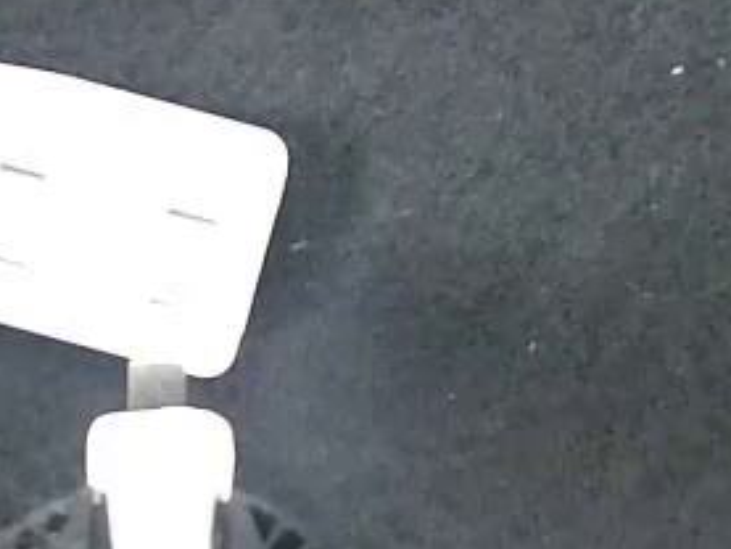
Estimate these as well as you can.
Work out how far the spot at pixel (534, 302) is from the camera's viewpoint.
That's 17.0 cm.

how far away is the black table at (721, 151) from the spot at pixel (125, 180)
Approximately 7.8 cm.

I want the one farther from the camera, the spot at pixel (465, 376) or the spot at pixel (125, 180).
The spot at pixel (465, 376) lies farther out.

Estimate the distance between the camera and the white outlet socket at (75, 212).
About 14.7 cm from the camera.

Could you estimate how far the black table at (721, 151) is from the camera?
Around 16.5 cm.

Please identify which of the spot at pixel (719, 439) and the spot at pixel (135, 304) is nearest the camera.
That would be the spot at pixel (135, 304).

